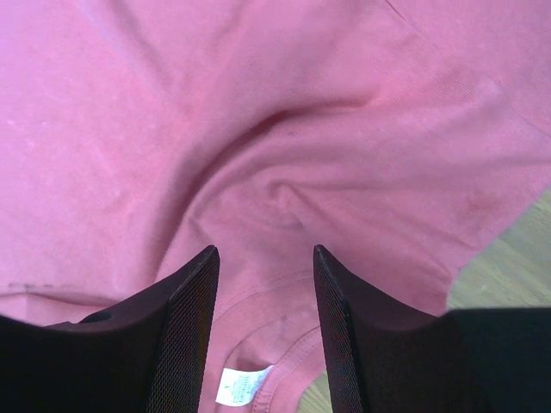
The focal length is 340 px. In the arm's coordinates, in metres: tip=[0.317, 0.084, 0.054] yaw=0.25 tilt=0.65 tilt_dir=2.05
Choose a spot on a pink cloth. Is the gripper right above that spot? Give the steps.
Pink cloth: pixel (374, 129)
Going straight down, the gripper lands at: (280, 225)
Error right in the image ≈ 0.049 m
Error up in the image ≈ 0.053 m
Image right, in the arm's axes = (cos(yaw), sin(yaw)) = (cos(0.25), sin(0.25)) = (0.969, 0.247)
Image up, in the arm's axes = (-sin(yaw), cos(yaw)) = (-0.247, 0.969)
Move = error right × image right + error up × image up = 0.049 × (0.969, 0.247) + 0.053 × (-0.247, 0.969) = (0.034, 0.063) m
Target = tip + move = (0.317, 0.084) + (0.034, 0.063) = (0.351, 0.147) m
Distance to move = √(0.034² + 0.063²) = 0.072 m
Lined up (within 0.02 m)? 0.072 ≥ 0.02, so no
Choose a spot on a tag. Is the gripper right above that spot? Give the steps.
Tag: pixel (238, 387)
Going straight down, the gripper lands at: (280, 225)
Error right in the image ≈ -0.025 m
Error up in the image ≈ -0.100 m
Image right, in the arm's axes = (cos(yaw), sin(yaw)) = (cos(0.25), sin(0.25)) = (0.969, 0.247)
Image up, in the arm's axes = (-sin(yaw), cos(yaw)) = (-0.247, 0.969)
Move = error right × image right + error up × image up = -0.025 × (0.969, 0.247) + (-0.100) × (-0.247, 0.969) = (0.000, -0.103) m
Target = tip + move = (0.317, 0.084) + (0.000, -0.103) = (0.317, -0.019) m
Distance to move = √(0.000² + (-0.103)²) = 0.103 m
Lined up (within 0.02 m)? 0.103 ≥ 0.02, so no
